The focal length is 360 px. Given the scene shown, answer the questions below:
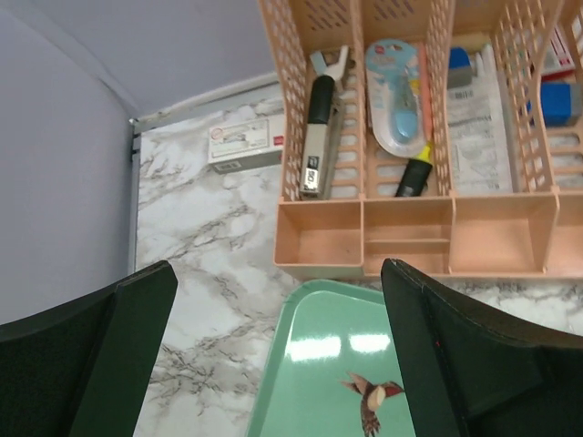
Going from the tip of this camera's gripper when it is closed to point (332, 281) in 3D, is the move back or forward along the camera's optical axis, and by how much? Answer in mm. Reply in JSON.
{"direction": "forward", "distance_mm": 236}

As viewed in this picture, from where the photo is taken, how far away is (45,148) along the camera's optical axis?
1.338 ft

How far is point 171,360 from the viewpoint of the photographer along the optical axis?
0.422 m

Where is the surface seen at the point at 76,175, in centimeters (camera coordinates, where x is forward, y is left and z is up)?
(44.7, 27.7, 6.1)

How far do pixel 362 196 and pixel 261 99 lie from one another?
0.866ft

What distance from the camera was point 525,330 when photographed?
0.074 m

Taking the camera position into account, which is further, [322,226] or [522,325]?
[322,226]

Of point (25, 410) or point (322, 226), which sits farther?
point (322, 226)

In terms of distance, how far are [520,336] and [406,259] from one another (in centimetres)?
32.1

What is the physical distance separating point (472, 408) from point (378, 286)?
31.9cm

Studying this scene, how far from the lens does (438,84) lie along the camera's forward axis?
37.8cm

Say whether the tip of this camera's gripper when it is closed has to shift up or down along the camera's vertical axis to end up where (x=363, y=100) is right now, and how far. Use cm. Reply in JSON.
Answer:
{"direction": "up", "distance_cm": 15.4}

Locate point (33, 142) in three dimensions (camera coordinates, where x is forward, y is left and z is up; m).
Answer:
(0.394, 0.292, 0.090)

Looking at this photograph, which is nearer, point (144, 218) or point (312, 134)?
point (312, 134)

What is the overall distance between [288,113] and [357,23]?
0.364 feet

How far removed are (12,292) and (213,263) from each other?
20.3cm

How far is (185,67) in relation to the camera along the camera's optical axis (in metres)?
0.500

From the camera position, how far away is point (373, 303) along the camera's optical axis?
0.383 meters

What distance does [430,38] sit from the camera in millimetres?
420

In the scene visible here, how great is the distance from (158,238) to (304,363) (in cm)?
25.5

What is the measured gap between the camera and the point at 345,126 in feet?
1.511

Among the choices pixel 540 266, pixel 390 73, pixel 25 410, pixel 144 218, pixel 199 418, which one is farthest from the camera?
pixel 144 218

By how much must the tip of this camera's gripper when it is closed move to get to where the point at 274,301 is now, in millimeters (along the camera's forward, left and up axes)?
(264, 16, -72)

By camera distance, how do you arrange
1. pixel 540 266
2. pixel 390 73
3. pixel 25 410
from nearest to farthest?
pixel 25 410
pixel 540 266
pixel 390 73

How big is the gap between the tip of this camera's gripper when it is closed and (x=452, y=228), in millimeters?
226

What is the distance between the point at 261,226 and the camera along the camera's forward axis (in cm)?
44.8

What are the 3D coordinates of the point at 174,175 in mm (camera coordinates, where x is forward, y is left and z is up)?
(508, 172, 69)
